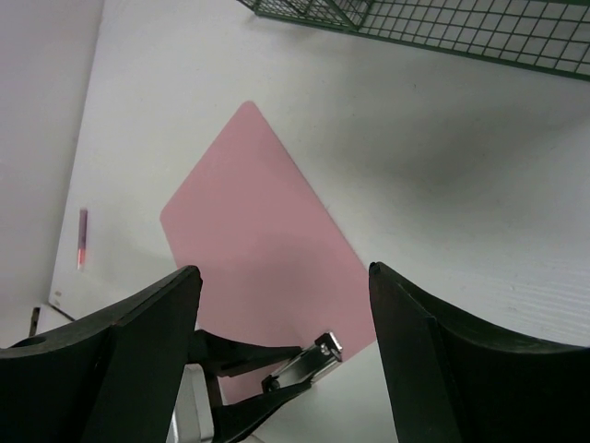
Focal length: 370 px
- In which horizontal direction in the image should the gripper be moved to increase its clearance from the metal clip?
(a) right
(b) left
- (b) left
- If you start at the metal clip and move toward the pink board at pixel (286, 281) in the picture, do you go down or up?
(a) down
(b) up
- (b) up
